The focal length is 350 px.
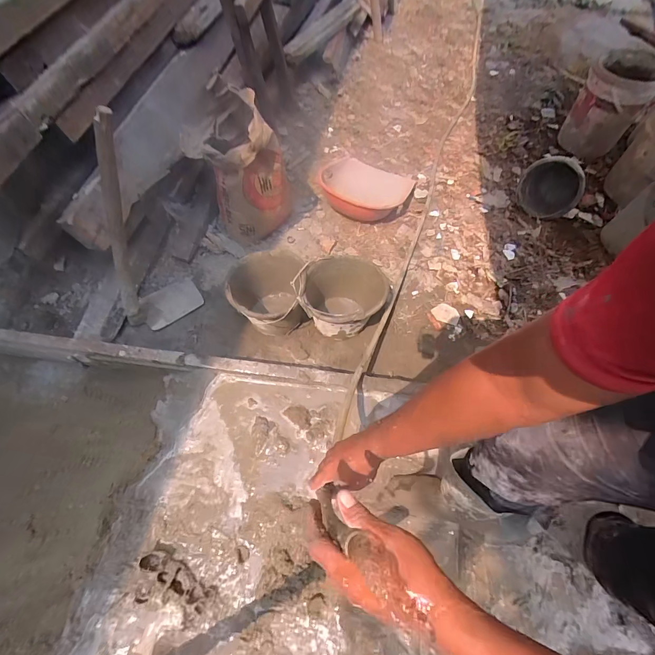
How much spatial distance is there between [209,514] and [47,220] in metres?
1.191

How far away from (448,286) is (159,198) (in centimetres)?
123.3

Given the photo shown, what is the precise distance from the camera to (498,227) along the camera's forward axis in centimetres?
159.7

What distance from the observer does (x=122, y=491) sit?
0.943m

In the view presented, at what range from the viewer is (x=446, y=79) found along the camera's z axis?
7.210ft

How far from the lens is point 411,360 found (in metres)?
1.280

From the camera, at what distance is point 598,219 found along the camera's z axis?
1637 millimetres

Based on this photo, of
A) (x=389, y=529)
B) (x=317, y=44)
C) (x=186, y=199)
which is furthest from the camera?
(x=317, y=44)

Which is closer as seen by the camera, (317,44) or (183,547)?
(183,547)

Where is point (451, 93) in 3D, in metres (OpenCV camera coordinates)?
(0.752, -1.417, 2.095)

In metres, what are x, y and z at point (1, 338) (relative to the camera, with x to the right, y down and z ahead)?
(-1.102, 0.037, 1.169)

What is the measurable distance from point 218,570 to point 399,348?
876mm

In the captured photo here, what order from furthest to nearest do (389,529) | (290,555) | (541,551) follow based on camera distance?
(541,551) > (290,555) > (389,529)

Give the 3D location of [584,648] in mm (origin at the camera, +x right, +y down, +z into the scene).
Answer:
(656, 818, 882)

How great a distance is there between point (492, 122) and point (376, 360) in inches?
66.58

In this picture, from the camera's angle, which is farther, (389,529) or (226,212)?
(226,212)

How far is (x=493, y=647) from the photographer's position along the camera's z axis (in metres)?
0.256

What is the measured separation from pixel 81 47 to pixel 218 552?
1.651 m

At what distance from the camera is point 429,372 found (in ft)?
4.143

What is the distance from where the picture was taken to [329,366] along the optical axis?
125.5 cm

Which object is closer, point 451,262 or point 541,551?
point 541,551

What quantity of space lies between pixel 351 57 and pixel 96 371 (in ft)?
7.261

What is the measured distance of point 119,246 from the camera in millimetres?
1095
